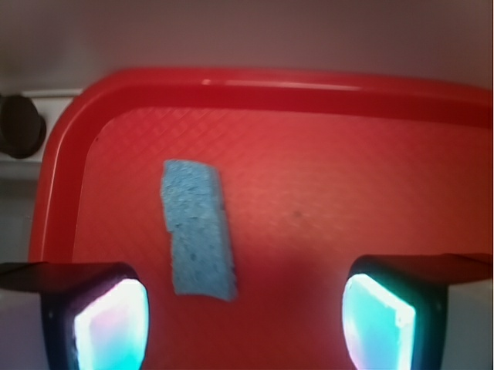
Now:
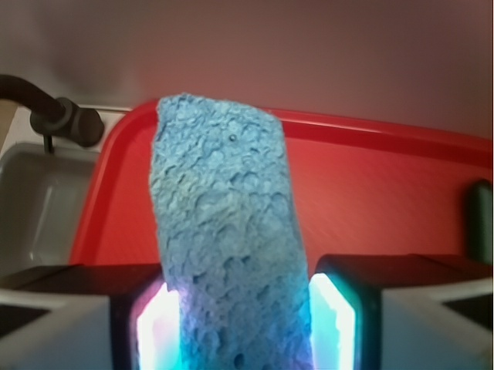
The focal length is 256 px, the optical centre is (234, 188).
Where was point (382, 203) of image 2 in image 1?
[481, 190]
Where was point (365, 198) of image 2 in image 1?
[462, 186]
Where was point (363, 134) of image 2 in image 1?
[455, 100]
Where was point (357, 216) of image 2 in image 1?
[456, 211]
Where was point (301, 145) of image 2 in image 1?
[374, 118]
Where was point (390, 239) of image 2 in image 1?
[492, 235]
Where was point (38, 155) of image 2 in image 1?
out of view
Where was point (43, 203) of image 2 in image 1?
out of view
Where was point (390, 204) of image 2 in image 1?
[488, 191]
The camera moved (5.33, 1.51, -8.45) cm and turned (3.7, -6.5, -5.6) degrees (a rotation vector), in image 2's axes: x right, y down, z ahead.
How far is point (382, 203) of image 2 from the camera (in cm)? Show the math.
Same point in image 1: (481, 190)
Lens distortion: too large to triangulate
Estimated depth ≈ 22.2 cm
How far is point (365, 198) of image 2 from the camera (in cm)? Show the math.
Same point in image 1: (462, 186)
Lens distortion: too large to triangulate
Estimated depth ≈ 22.5 cm
